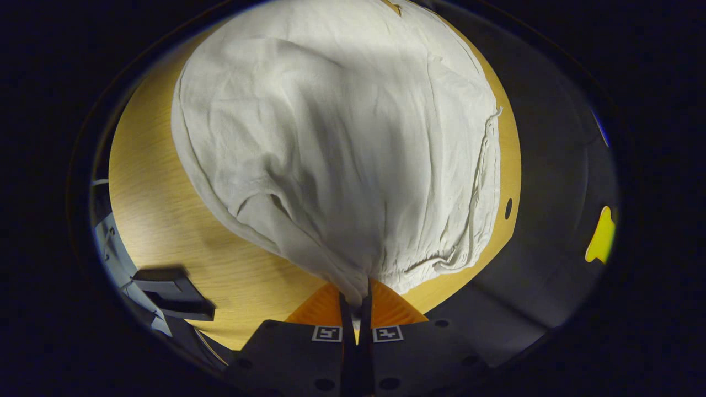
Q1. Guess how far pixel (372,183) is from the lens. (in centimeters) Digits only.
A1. 13.1

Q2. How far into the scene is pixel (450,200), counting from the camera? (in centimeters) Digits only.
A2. 16.9

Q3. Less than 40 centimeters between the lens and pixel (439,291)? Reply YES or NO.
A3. YES.

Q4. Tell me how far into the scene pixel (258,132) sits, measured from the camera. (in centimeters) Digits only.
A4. 9.2

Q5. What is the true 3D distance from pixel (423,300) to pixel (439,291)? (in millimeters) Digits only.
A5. 40

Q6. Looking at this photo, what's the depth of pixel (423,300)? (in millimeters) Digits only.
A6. 219

